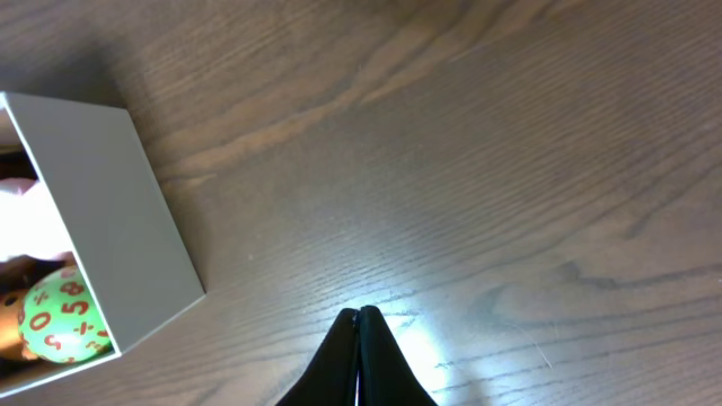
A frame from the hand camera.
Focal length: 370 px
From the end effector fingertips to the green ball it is 25.3cm.
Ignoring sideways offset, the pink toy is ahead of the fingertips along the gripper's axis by 14.2cm.
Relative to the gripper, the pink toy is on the left.
